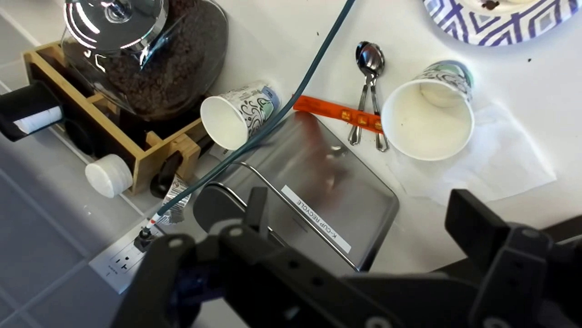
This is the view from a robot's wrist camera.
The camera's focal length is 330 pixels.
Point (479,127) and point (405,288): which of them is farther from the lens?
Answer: point (479,127)
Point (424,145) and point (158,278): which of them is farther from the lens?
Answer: point (424,145)
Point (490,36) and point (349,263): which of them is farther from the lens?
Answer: point (349,263)
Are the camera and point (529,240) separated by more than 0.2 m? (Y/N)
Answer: N
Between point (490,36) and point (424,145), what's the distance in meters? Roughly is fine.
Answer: 0.13 m
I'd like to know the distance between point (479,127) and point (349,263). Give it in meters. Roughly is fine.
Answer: 0.24 m
